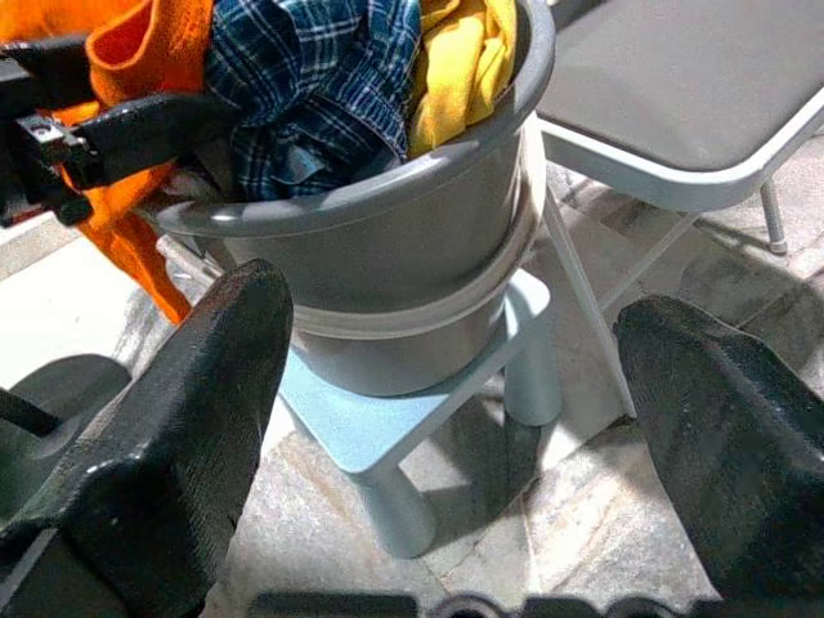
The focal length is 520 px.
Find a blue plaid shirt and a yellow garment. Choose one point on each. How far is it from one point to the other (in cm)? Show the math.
Blue plaid shirt: at (316, 71), depth ≈ 25.9 cm
Yellow garment: at (468, 54), depth ≈ 26.7 cm
Gap in the image plane ≈ 7.8 cm
Depth gap = 26.7 - 25.9 = 0.8 cm
Total distance = sqrt(gap in the image plane^2 + depth gap^2) = sqrt(7.8^2 + 0.8^2) = 7.8 cm
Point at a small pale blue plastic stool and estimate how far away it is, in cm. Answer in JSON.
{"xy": [367, 434], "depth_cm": 53.9}
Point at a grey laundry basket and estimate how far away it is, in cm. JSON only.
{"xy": [393, 241], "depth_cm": 29.7}
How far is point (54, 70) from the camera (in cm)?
25.4
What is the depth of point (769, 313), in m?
0.850
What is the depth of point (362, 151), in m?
0.282
